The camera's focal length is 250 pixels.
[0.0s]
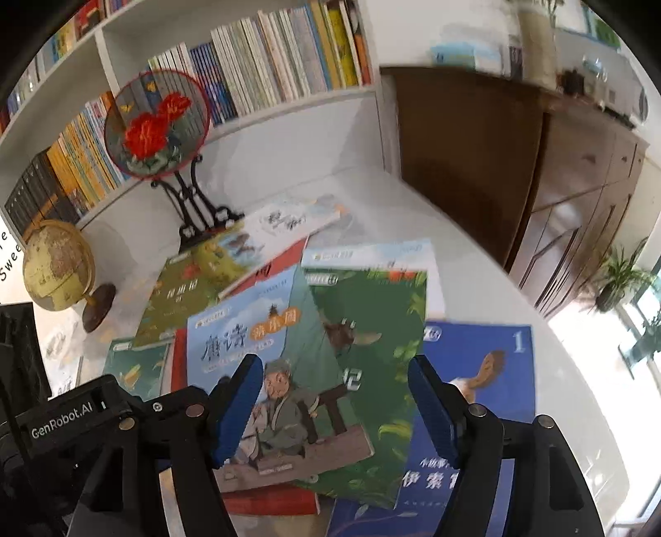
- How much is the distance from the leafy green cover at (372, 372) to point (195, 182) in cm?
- around 42.4 cm
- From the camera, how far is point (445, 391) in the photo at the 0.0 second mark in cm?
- around 8.2 cm
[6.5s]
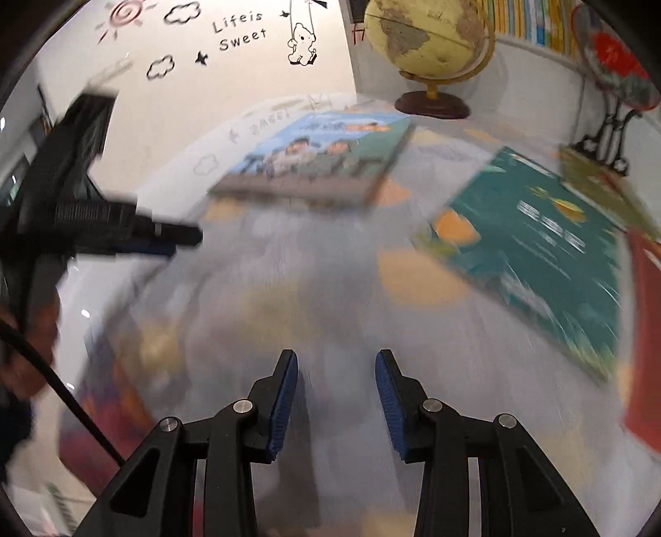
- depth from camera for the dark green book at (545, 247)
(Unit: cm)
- around 13.2 cm
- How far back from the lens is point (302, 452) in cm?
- around 9.8 cm
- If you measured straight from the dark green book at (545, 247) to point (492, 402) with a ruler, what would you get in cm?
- around 11.9 cm
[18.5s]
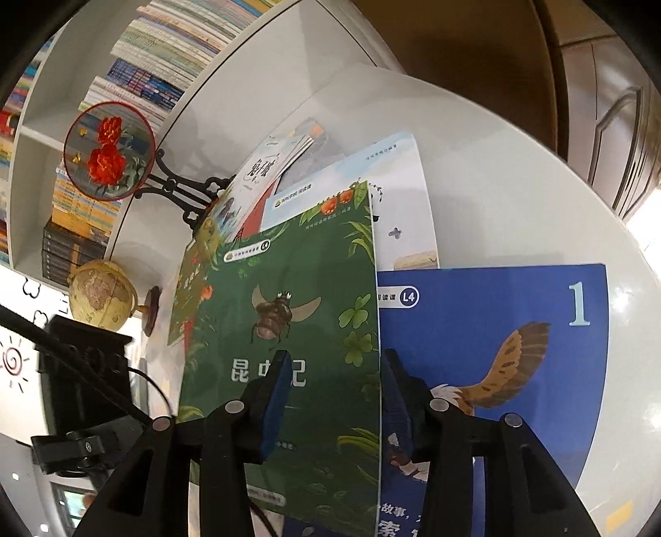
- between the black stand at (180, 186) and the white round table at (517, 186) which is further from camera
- the black stand
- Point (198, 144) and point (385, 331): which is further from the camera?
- point (198, 144)
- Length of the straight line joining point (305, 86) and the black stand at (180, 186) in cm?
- around 29.1 cm
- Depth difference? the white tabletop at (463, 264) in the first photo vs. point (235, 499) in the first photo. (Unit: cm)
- around 13.9 cm
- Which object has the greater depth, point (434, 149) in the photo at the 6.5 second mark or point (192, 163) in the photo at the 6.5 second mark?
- point (192, 163) in the photo at the 6.5 second mark
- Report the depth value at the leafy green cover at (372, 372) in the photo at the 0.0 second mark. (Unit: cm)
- around 20.4 cm
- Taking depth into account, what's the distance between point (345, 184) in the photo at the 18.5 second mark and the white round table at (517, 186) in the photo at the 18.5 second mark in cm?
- around 12.7 cm
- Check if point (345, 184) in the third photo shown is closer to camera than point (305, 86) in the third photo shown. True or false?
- true
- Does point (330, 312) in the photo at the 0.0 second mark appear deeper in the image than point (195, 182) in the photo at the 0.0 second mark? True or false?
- false
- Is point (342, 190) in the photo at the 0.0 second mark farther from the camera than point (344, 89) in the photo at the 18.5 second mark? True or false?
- true
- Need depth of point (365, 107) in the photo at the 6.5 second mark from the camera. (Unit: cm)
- around 35.8 cm
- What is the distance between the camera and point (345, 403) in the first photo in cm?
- around 18.4 cm
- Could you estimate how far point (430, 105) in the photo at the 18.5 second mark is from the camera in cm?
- around 18.8 cm
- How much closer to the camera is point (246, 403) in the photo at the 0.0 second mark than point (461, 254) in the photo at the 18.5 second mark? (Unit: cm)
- 4.7 cm
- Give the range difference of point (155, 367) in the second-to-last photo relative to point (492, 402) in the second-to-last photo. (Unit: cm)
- around 3.7 cm
